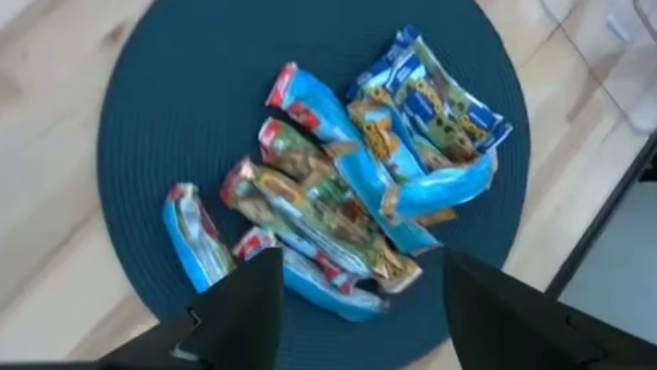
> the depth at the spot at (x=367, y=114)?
It's roughly 34.3 cm from the lens.
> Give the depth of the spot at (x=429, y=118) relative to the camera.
38.3 cm from the camera.
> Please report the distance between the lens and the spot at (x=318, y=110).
Roughly 34.7 cm from the viewpoint.
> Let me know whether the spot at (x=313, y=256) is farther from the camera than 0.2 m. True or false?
True
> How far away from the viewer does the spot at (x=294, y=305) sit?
About 37.1 cm from the camera.
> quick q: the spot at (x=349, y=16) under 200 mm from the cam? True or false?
False
